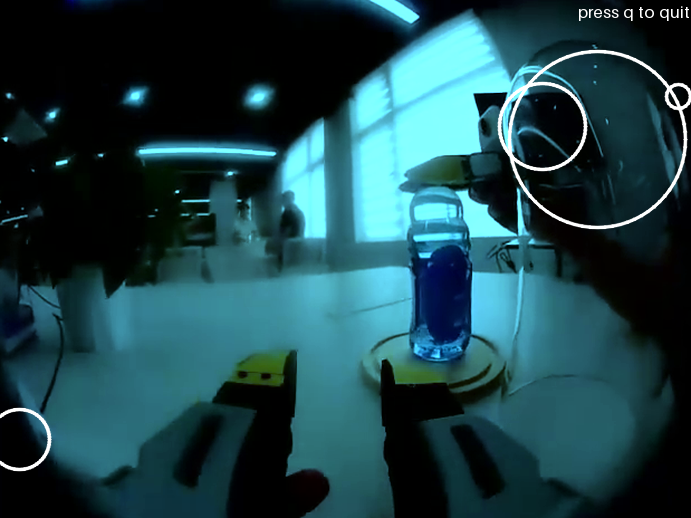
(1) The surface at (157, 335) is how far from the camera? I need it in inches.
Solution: 12.3 inches.
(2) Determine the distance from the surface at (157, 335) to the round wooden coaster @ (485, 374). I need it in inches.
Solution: 19.5 inches.
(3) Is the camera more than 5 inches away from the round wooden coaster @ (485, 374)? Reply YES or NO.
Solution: YES.
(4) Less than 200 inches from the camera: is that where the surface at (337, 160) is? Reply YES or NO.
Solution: YES.
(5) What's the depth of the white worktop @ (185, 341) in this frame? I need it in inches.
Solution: 12.2 inches.
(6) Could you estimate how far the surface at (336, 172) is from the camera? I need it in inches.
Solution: 108.7 inches.
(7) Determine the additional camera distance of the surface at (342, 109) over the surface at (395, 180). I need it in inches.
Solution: 22.0 inches.
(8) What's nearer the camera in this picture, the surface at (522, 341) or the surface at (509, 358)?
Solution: The surface at (509, 358).
